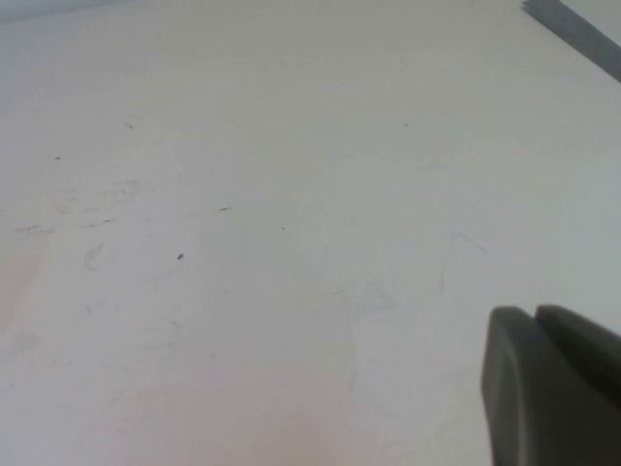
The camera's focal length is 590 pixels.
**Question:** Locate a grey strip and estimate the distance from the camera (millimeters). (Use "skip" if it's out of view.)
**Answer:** (574, 31), 531 millimetres

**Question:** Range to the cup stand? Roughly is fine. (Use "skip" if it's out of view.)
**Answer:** skip

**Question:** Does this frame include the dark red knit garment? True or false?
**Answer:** False

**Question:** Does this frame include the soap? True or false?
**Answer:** False

